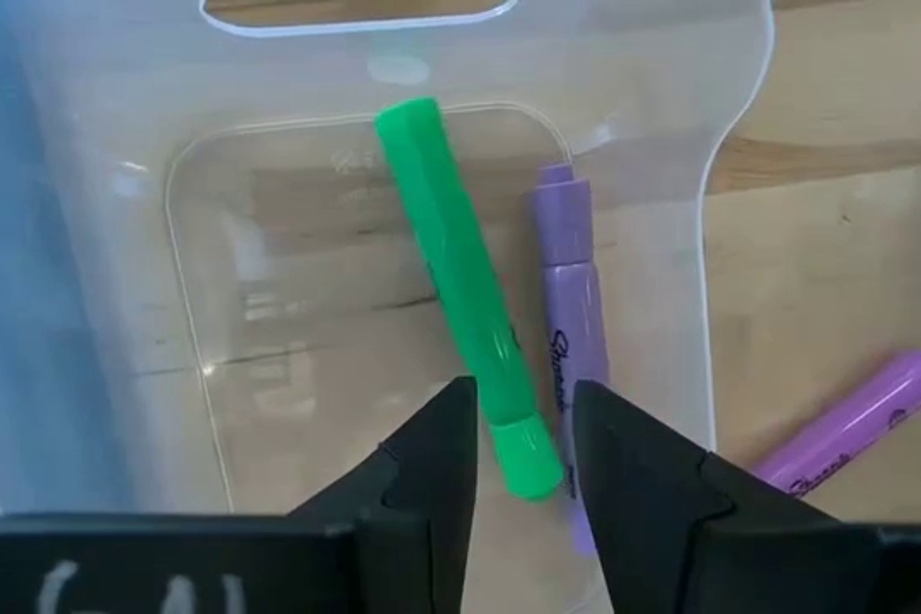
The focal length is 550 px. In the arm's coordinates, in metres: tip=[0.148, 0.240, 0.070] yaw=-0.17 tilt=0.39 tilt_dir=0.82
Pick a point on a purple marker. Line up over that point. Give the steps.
Purple marker: pixel (915, 377)
Spot straight below the gripper: (486, 376)
Gap right in the picture: about 0.160 m
Gap up in the picture: about -0.007 m
Picture right, in the arm's axes = (cos(yaw), sin(yaw)) = (cos(-0.17), sin(-0.17)) = (0.986, -0.169)
Picture up, in the arm's axes = (-sin(yaw), cos(yaw)) = (0.169, 0.986)
Move = gap right * picture right + gap up * picture up = 0.160 * (0.986, -0.169) + (-0.007) * (0.169, 0.986) = (0.157, -0.034) m
New position = tip + move = (0.148, 0.240) + (0.157, -0.034) = (0.305, 0.206) m
Distance to move = sqrt(0.157^2 + (-0.034)^2) = 0.161 m
Already lined up (within 0.02 m)? 0.161 >= 0.02, so no
